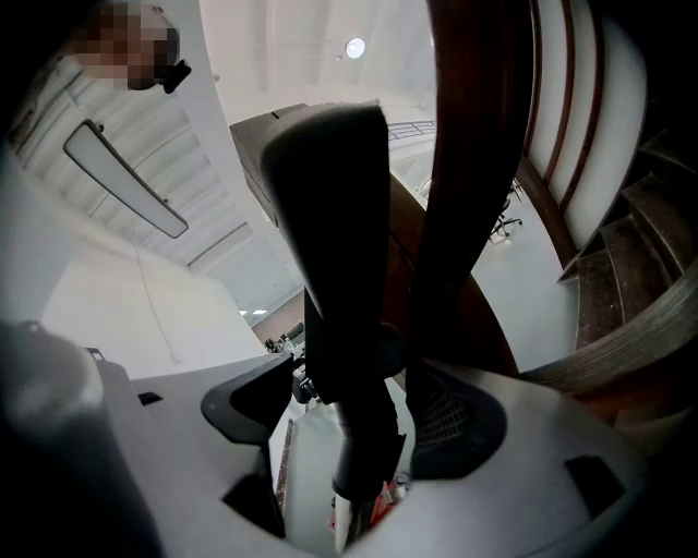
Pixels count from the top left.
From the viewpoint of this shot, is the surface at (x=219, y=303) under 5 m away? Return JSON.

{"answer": true}

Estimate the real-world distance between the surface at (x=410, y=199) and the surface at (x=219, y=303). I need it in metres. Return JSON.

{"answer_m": 3.03}

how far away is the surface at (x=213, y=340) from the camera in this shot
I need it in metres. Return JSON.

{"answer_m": 1.52}

